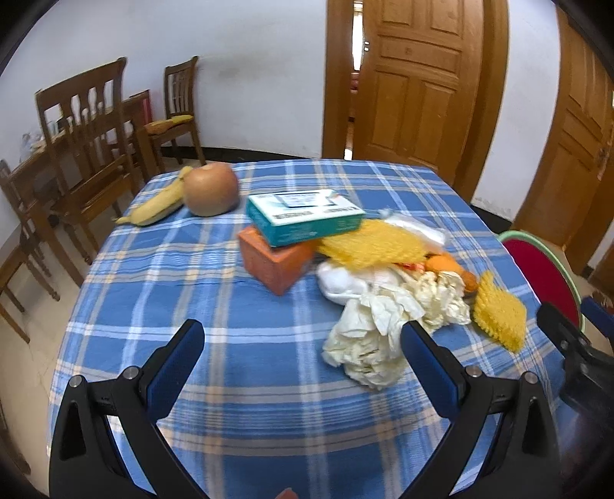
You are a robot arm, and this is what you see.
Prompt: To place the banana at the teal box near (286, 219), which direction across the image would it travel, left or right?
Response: right

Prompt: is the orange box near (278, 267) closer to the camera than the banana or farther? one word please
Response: closer

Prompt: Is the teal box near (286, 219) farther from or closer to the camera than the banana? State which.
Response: closer

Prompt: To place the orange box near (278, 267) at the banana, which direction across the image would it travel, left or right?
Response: left

